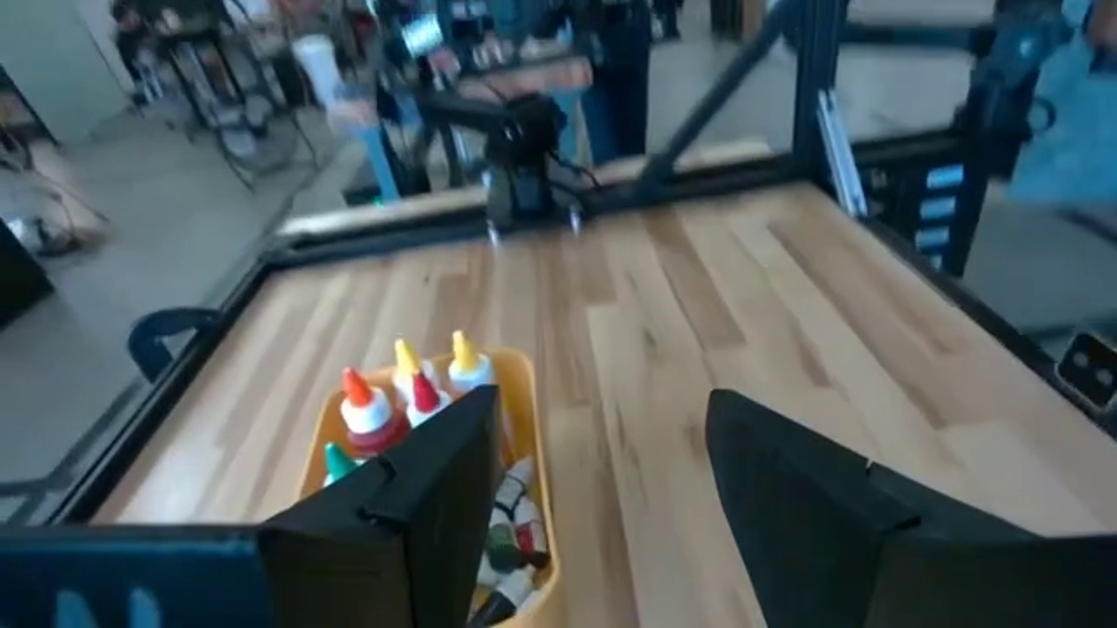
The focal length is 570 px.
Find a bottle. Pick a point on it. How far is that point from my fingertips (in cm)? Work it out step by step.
Where the fingertips would meet: at (614, 417), depth ≈ 11.0 cm
Bottle: at (377, 426), depth ≈ 34.9 cm
Ahead = object depth - fingertip depth = 34.9 - 11.0 = 23.9 cm
Right of the fingertips ≈ -12.4 cm
Down from the fingertips ≈ 4.8 cm
Total distance = sqrt(ahead^2 + right^2 + down^2) = sqrt(23.9^2 + (-12.4)^2 + 4.8^2) = 27.3 cm
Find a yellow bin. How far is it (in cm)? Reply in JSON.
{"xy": [513, 367], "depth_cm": 39.7}
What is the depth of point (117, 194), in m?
4.193
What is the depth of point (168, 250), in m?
3.210
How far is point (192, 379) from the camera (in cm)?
58.6
